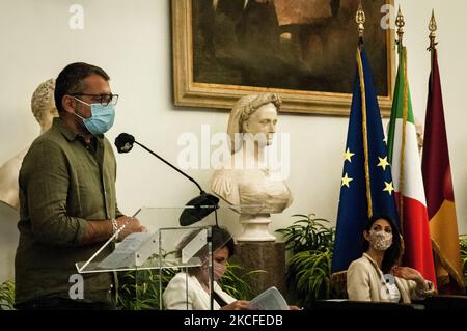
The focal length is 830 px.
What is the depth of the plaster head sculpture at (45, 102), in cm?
520.3
